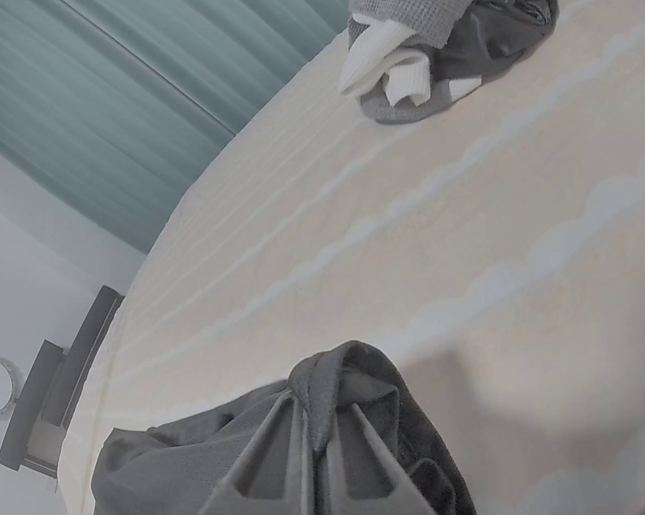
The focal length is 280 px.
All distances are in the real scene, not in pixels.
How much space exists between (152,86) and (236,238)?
154.9 centimetres

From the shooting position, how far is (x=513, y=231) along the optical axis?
10.8 centimetres

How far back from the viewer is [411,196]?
165mm

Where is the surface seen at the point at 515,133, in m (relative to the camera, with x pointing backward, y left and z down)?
(-0.128, -0.105, -0.065)

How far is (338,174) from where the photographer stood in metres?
0.245

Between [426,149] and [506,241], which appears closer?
[506,241]

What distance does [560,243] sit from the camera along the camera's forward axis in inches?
3.55

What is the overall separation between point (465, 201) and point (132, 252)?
280.8 cm

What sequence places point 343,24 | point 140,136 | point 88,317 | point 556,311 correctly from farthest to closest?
point 88,317 → point 140,136 → point 343,24 → point 556,311

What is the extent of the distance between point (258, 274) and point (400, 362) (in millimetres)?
167

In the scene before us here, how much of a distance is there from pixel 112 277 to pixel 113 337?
1.786 metres

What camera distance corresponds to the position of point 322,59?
737mm

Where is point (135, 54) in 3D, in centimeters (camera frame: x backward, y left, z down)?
(-111.4, 99.5, -108.7)

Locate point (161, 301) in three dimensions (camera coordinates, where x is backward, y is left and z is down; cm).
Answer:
(-48.6, 30.3, 8.7)

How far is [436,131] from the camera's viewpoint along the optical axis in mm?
178

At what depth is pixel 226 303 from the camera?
10.66 inches

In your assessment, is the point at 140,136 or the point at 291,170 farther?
the point at 140,136

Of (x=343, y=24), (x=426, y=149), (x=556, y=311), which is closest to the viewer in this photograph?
(x=556, y=311)

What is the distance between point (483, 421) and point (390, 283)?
0.253 ft

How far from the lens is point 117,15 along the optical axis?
93.5 centimetres

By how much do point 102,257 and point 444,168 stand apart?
2744 mm

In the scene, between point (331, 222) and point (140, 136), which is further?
point (140, 136)

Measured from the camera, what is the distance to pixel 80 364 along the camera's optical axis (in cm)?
166.4
